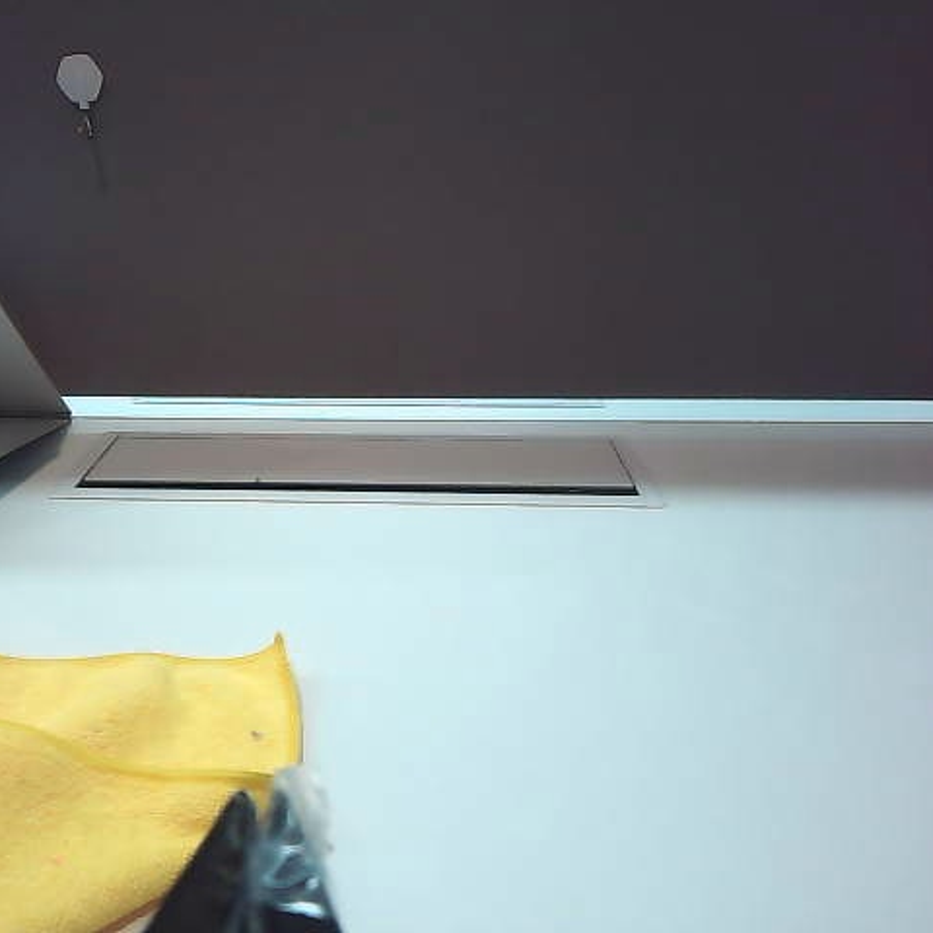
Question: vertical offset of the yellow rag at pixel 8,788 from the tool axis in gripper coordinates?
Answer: 17.2 centimetres down

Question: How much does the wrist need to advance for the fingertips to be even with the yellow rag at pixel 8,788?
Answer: 13.7 centimetres

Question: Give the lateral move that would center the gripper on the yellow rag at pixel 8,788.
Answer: 11.0 centimetres left

